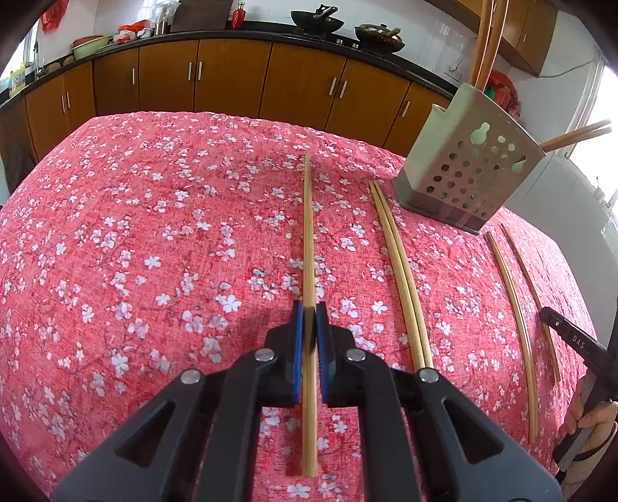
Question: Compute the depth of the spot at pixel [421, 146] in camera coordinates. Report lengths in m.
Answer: 0.201 meters

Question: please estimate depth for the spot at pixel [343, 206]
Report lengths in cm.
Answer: 20.3 centimeters

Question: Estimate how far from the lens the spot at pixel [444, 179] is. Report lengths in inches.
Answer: 7.8 inches

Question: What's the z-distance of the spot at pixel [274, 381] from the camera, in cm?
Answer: 6.4 centimeters

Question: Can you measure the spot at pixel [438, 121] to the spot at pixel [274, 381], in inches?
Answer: 9.1 inches

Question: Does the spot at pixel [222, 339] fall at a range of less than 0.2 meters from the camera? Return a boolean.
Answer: True

